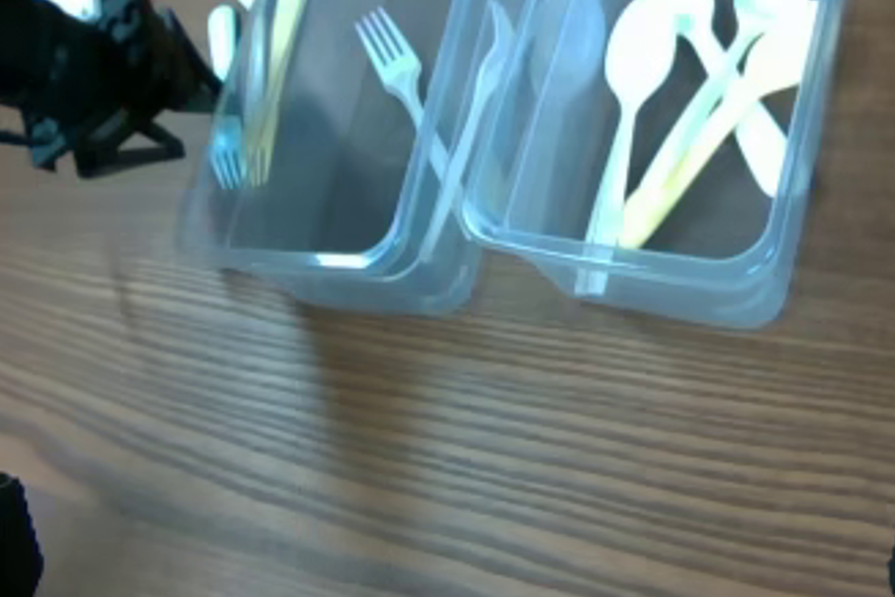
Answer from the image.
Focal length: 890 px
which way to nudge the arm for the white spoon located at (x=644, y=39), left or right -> right
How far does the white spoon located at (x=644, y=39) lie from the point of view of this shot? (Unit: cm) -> 47.5 cm
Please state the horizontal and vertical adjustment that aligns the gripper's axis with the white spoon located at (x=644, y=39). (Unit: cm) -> right by 9.5 cm, down by 5.0 cm
